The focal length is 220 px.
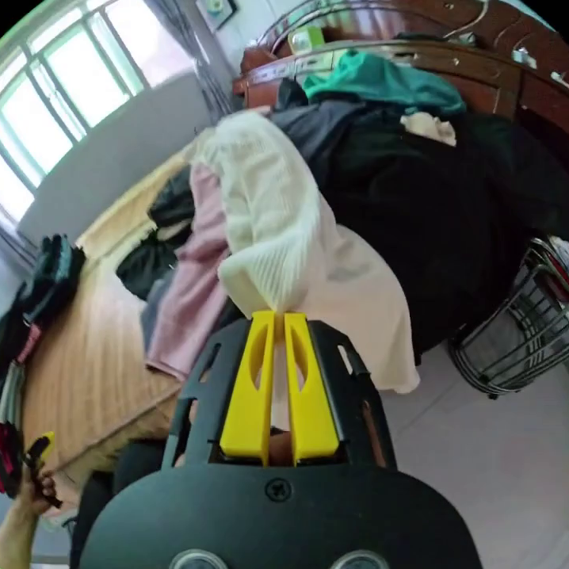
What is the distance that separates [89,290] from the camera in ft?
2.690

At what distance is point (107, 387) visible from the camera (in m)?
0.413

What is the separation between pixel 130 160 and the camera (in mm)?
1882

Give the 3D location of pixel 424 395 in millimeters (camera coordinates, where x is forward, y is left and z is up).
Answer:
(729, -578, -429)

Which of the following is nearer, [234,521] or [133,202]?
[234,521]

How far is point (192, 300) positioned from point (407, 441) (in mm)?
900

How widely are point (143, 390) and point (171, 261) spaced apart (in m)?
0.368

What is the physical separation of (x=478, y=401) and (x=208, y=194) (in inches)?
47.43

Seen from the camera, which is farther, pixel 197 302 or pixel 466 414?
pixel 466 414

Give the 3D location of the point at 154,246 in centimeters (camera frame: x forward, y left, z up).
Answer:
(68.9, 43.7, 14.4)

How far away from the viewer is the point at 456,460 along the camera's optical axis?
1.721 feet

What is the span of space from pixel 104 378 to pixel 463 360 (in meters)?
1.245

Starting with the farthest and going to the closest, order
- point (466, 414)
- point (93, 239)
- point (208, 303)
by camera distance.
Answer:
point (93, 239), point (466, 414), point (208, 303)

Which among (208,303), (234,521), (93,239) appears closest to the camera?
(234,521)

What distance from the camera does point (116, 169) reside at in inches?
73.39

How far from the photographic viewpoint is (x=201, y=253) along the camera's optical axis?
1.295ft

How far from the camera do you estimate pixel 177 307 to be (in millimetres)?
394

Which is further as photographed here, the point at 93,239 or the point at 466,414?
the point at 93,239

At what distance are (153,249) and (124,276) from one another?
0.133 meters

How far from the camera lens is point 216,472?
0.134 feet

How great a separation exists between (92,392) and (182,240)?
0.503 meters

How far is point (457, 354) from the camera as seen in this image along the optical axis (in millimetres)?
728

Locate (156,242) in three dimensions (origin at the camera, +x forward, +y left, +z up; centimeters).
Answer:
(68.9, 42.8, 15.6)
